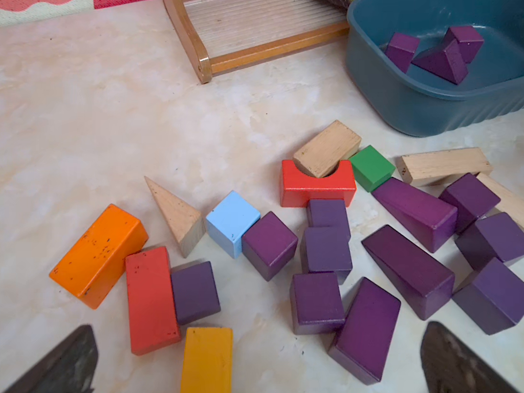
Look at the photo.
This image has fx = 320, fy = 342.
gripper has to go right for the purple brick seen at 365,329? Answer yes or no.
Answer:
Yes
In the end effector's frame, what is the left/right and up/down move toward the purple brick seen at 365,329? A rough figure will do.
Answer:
Right 70 mm; down 96 mm
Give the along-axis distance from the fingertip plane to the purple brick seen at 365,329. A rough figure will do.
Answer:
72 mm
